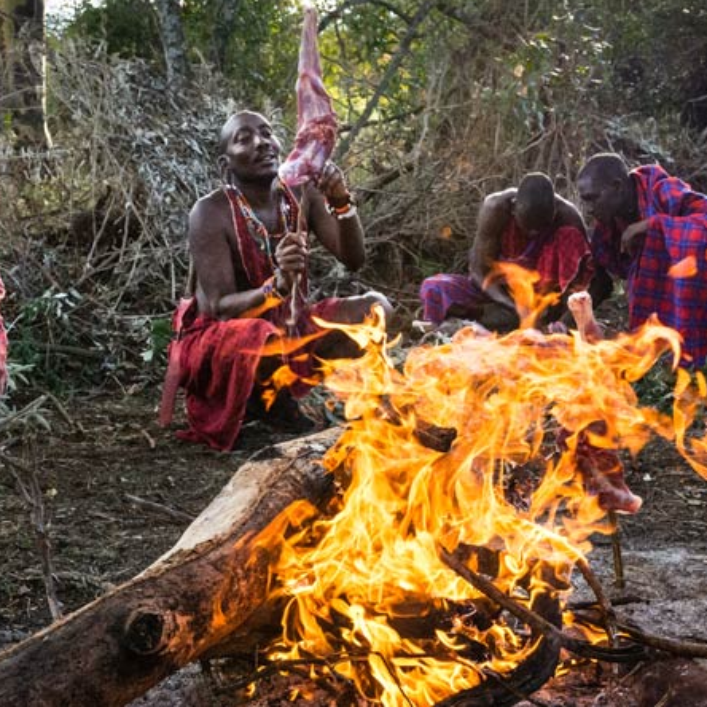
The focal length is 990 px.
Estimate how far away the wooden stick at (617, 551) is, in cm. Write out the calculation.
Edges: (614, 512), (620, 590)
Physical size ≈ 21.4 cm
Apparent size = √((620 − 614)² + (590 − 512)²) = 78 px
Depth = focal length × physical size ÷ apparent size = 990 × 21.4 ÷ 78 = 271.6 cm
